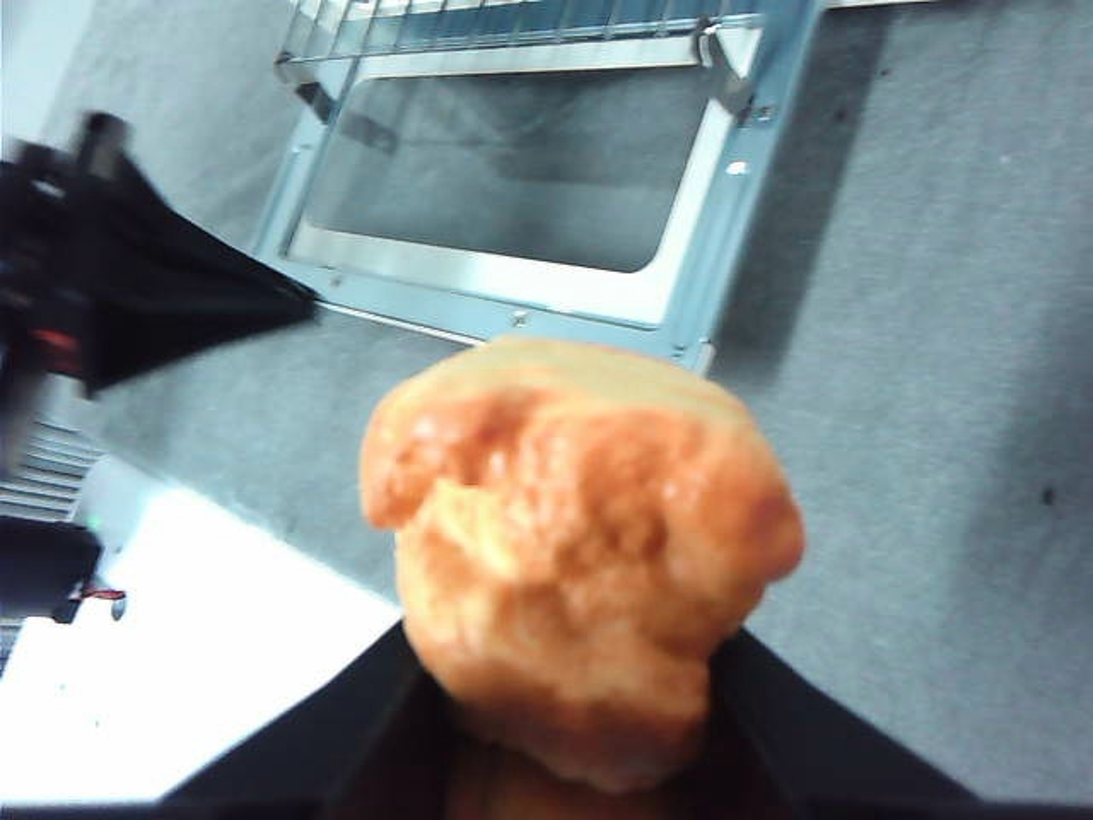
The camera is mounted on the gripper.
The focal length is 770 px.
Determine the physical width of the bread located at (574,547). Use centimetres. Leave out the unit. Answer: 5
